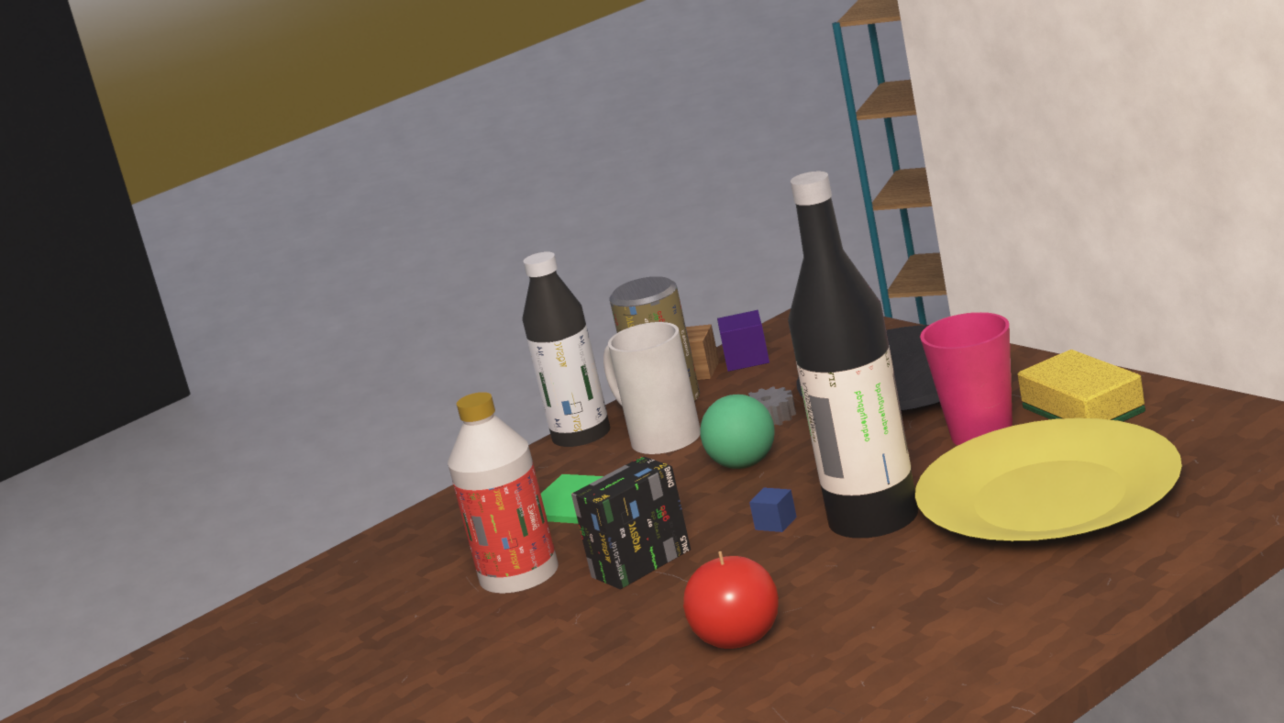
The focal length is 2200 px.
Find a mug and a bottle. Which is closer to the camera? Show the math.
Mug: at (652, 387), depth ≈ 201.7 cm
Bottle: at (500, 500), depth ≈ 181.3 cm
Depths: 181.3 < 201.7
Answer: bottle
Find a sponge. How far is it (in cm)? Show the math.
Pixel: (1080, 389)
Opposite edges: (1019, 382), (1141, 387)
Size in the image = √((1141 − 1019)² + (387 − 382)²) = 122 px
Real size ≈ 11.0 cm
Distance from the camera = focal length × real size / size in the image = 2200 × 11.0 / 122 = 198.4 cm
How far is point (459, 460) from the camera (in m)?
1.815
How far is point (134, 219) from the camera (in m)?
4.656
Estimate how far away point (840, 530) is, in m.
1.813
